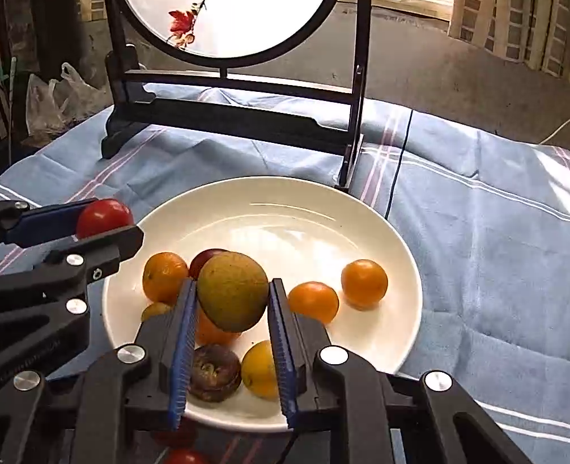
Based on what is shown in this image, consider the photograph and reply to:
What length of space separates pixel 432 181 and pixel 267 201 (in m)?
0.224

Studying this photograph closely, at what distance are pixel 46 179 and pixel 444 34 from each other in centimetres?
102.5

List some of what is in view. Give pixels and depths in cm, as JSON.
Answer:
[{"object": "greenish fruit", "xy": [233, 291], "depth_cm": 11.0}]

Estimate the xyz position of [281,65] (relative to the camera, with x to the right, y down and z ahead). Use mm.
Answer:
(2, -546, 1063)

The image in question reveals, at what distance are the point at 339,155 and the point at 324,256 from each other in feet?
0.506

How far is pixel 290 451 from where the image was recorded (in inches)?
7.84

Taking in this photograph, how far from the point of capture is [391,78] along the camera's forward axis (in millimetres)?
963

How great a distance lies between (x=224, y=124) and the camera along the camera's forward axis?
0.441 m

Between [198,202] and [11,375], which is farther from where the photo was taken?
[198,202]

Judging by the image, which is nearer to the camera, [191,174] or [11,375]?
[11,375]

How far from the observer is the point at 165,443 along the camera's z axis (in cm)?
18.6

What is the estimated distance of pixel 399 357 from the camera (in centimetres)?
21.8

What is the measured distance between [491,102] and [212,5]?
35.52 inches

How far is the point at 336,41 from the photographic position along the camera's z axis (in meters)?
0.947

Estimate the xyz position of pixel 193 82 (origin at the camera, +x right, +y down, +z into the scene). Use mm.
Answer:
(-115, -193, 411)

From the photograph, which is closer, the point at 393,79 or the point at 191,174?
the point at 191,174

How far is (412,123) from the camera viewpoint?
53.1 cm

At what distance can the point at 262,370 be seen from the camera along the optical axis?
0.670 ft
